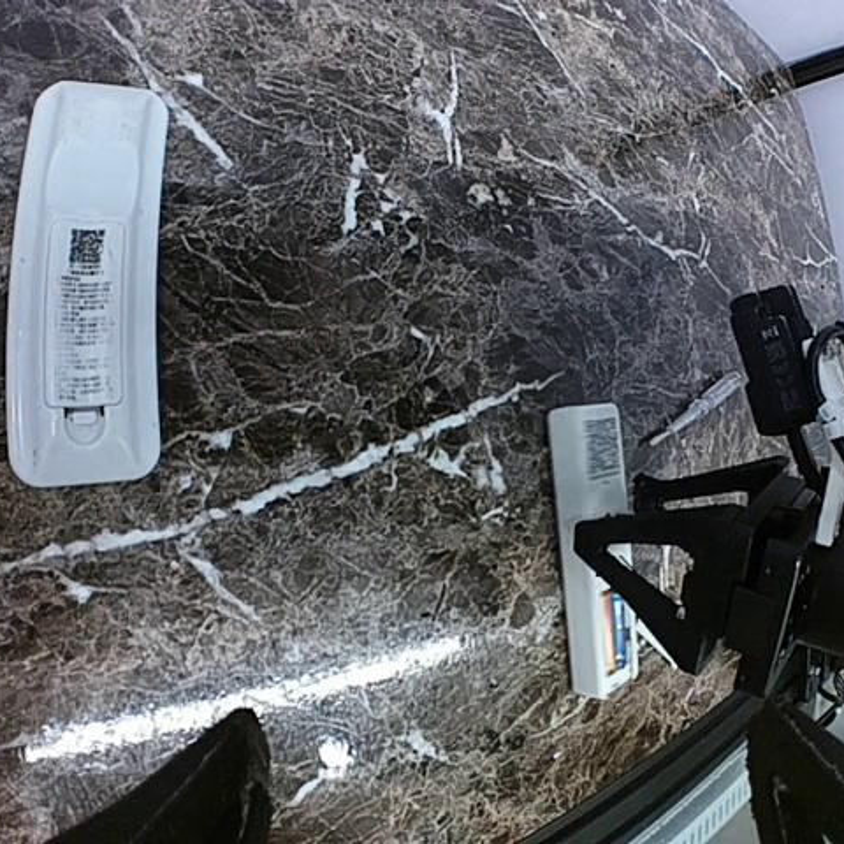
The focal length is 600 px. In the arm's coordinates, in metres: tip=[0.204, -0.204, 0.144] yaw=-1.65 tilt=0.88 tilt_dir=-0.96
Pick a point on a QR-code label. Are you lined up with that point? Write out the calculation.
QR-code label: pixel (603, 449)
Spot straight below the gripper: (245, 611)
Offset right in the image ≈ 0.168 m
Offset up in the image ≈ 0.060 m
Image right, in the arm's axes = (cos(yaw), sin(yaw)) = (cos(-1.65), sin(-1.65)) = (-0.079, -0.997)
Image up, in the arm's axes = (-sin(yaw), cos(yaw)) = (0.997, -0.079)
Move = offset right × image right + offset up × image up = 0.168 × (-0.079, -0.997) + 0.060 × (0.997, -0.079) = (0.047, -0.172) m
Goal = tip + move = (0.204, -0.204) + (0.047, -0.172) = (0.251, -0.376) m
Length of the move = √(0.047² + (-0.172)²) = 0.178 m
Lined up (within 0.02 m)? 0.178 ≥ 0.02, so no
